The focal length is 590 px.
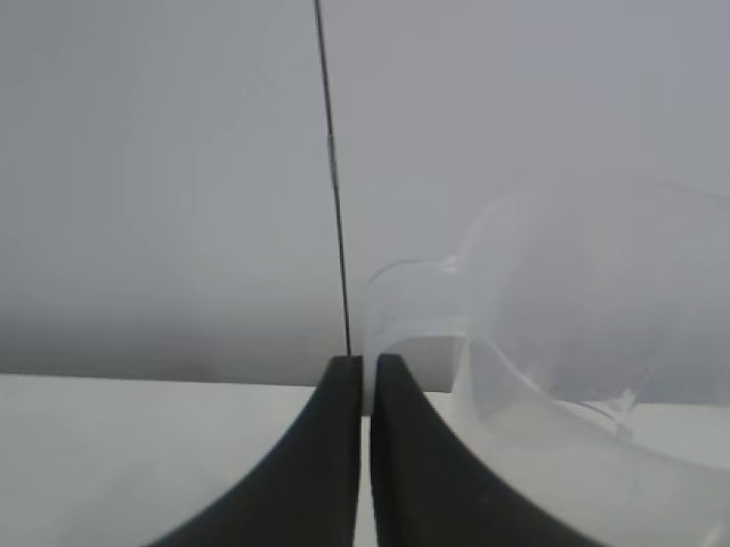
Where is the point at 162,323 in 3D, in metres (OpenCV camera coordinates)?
(-0.199, 0.059, 0.559)

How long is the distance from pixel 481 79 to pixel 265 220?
0.669 feet

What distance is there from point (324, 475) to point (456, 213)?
0.405 metres

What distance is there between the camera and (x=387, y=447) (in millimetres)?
88

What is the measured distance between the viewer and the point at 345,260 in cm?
50.3

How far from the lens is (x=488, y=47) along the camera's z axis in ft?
1.314

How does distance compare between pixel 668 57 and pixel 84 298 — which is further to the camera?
pixel 84 298

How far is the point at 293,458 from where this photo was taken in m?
0.081

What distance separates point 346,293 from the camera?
1.718 ft

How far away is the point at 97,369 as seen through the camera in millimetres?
600

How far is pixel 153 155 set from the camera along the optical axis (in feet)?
1.519

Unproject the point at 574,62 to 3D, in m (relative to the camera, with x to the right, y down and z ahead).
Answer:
(0.136, -0.134, 0.402)

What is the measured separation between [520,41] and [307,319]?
0.965ft

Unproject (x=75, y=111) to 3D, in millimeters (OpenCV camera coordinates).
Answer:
(-224, -113, 448)

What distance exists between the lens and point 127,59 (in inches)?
16.66

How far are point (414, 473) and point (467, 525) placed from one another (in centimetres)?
1.4

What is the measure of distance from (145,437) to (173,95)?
0.254 m

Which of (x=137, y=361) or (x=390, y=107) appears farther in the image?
(x=137, y=361)

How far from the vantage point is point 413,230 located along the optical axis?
0.481m

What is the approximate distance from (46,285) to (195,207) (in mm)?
177

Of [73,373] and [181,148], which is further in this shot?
[73,373]
